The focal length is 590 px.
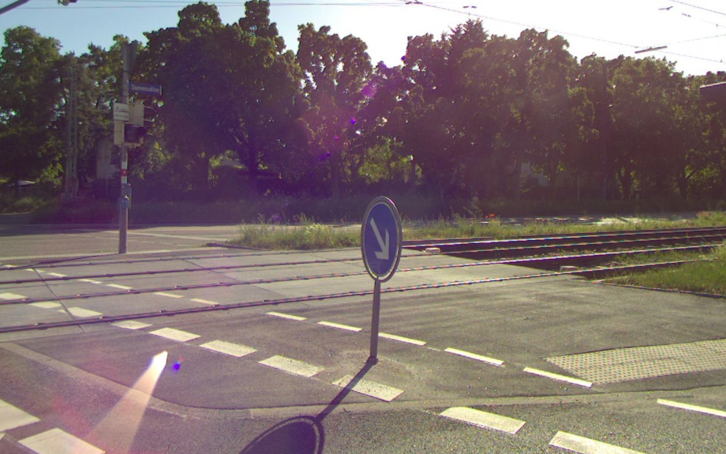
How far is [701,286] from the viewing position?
894 cm

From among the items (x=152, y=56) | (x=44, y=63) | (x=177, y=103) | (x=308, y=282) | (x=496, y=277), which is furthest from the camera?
(x=44, y=63)

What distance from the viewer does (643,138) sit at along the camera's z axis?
4869cm

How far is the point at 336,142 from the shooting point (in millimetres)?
47307

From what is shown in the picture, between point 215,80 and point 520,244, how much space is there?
64.0 feet

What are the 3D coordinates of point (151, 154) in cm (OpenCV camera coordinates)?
(-1933, -627, 5171)

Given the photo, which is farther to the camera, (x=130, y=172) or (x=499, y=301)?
(x=130, y=172)

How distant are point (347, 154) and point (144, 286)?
4784 centimetres

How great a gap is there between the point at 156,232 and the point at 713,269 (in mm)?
13100

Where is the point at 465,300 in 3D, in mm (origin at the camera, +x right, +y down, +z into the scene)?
(1219, 845, 7398)

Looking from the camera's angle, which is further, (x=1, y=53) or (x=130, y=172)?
(x=1, y=53)

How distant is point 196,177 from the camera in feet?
158

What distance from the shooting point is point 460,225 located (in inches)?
695

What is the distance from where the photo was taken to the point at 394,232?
4.73m

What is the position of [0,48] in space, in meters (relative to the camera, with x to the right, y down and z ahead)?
(-40.55, -19.10, 61.08)

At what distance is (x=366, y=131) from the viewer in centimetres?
4525

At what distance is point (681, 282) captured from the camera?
29.9 ft

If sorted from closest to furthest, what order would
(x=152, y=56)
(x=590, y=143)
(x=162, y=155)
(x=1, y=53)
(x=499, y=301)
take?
(x=499, y=301)
(x=152, y=56)
(x=162, y=155)
(x=590, y=143)
(x=1, y=53)

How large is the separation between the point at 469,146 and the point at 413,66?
10300mm

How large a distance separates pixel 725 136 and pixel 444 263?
54.0 metres

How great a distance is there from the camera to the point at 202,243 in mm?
13150

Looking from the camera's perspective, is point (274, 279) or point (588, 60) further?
point (588, 60)

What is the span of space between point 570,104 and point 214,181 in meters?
25.7
